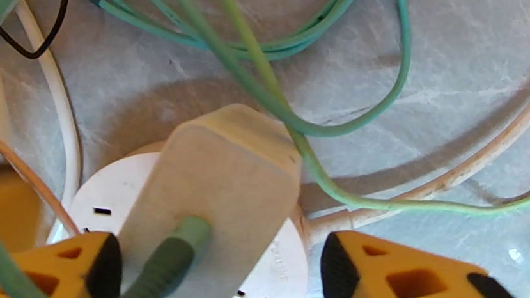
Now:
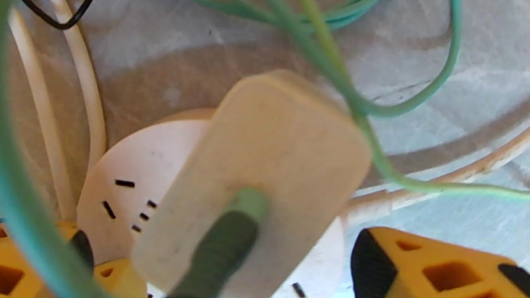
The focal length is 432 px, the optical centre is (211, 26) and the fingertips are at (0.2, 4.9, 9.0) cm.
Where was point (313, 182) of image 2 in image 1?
[248, 212]
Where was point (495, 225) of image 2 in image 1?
[455, 240]
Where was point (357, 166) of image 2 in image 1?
[286, 198]
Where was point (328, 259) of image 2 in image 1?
[292, 275]
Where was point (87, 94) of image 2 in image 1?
[61, 119]
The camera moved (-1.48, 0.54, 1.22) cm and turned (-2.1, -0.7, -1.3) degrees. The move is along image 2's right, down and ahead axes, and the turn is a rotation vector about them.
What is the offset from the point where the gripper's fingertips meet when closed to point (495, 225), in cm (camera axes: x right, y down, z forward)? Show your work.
Same point in image 1: (455, 240)
Lens distortion: too large to triangulate
Depth ≈ 13.7 cm
Right of the camera ≈ 12.2 cm
Down from the camera ≈ 8.5 cm
Offset = (right, down, depth) − fingertips = (12.2, 8.5, 13.7) − (0.2, 4.9, 9.0) = (12.0, 3.6, 4.7) cm
Between the fingers? no
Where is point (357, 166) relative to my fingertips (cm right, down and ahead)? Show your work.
Same point in image 1: (286, 198)
Lens distortion: too large to triangulate
Depth ≈ 8.8 cm
Right of the camera ≈ 3.2 cm
Down from the camera ≈ 3.1 cm
Offset = (right, down, depth) − fingertips = (3.2, 3.1, 8.8) − (0.2, 4.9, 9.0) = (3.0, -1.8, -0.2) cm
Between the fingers? maybe
